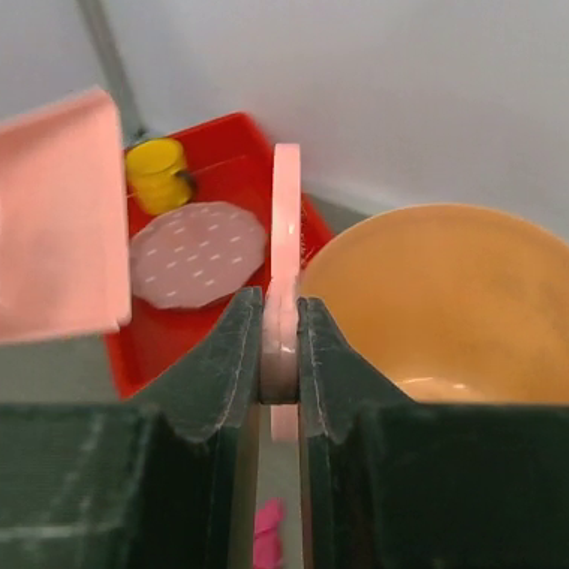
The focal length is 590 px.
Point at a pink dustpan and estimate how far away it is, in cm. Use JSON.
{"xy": [35, 240], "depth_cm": 37.3}
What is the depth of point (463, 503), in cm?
3.1
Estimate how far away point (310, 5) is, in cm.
72.5
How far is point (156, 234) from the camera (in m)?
0.85
